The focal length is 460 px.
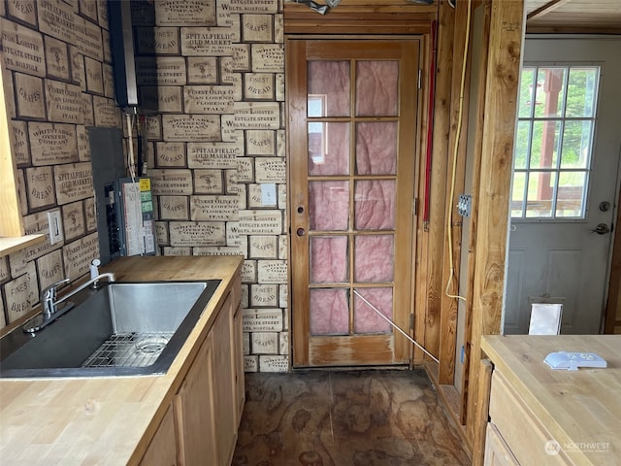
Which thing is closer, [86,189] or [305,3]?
[86,189]

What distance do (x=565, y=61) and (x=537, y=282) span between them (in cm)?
144

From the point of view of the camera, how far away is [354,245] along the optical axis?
2.94 meters

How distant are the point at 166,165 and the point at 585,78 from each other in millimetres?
2682

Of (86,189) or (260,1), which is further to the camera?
(260,1)

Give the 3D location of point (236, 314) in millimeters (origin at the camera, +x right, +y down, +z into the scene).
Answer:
(-357, 390, 2236)

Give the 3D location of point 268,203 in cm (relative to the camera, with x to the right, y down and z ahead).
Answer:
(-26, -18, 281)

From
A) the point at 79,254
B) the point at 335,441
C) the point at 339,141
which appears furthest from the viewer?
the point at 339,141

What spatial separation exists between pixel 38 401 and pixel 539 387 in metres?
1.19

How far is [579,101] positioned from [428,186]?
118cm

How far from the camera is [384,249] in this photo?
9.70 feet

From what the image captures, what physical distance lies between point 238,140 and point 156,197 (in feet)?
1.96

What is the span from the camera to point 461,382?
2.44m

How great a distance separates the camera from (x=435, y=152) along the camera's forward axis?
273cm

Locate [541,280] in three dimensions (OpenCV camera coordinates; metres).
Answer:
(1.59, 0.32, 3.18)

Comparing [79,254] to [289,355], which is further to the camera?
[289,355]

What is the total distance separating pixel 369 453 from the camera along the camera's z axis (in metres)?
2.24

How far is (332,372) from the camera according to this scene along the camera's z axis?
9.94ft

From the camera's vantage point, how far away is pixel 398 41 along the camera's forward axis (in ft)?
8.95

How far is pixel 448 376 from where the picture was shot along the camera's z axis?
2.73 m

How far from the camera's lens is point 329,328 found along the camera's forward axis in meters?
3.03

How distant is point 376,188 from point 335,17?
1.02m

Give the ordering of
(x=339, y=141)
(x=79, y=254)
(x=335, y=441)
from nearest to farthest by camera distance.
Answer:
(x=79, y=254) → (x=335, y=441) → (x=339, y=141)
